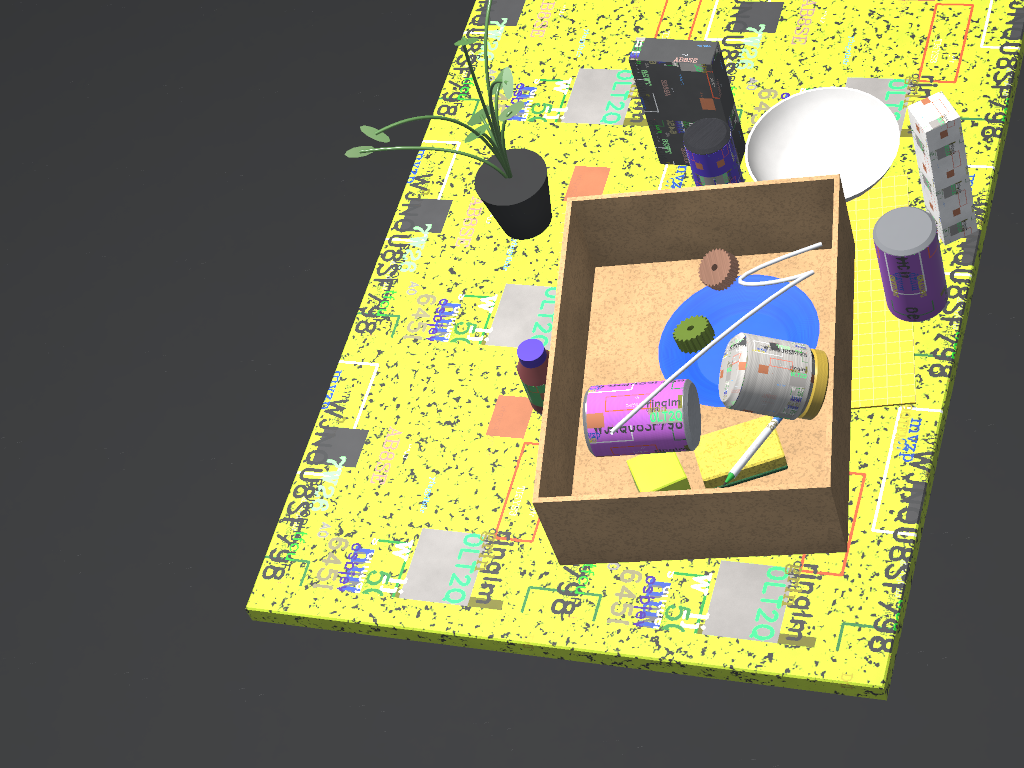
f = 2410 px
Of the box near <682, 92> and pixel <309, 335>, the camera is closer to the box near <682, 92>.
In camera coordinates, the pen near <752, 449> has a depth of 248 cm.
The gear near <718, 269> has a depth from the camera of 261 cm.
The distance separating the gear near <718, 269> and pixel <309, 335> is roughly 148 cm.
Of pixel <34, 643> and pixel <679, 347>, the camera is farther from pixel <34, 643>.
